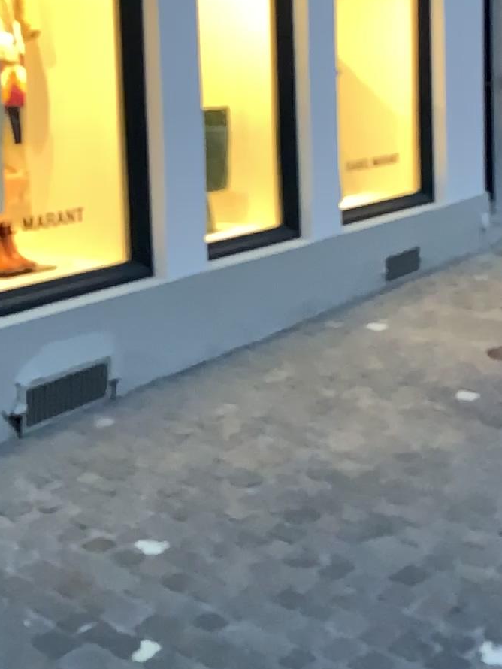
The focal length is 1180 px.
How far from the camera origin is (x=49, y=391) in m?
4.45

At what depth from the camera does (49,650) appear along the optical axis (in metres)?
2.77

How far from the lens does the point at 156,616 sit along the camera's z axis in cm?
292

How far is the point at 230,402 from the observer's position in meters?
4.61

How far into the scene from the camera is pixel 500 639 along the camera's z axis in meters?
2.80

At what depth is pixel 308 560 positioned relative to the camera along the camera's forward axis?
3220mm

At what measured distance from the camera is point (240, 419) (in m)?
4.40

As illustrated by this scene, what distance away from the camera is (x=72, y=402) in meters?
4.55

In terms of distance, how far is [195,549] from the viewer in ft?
10.8
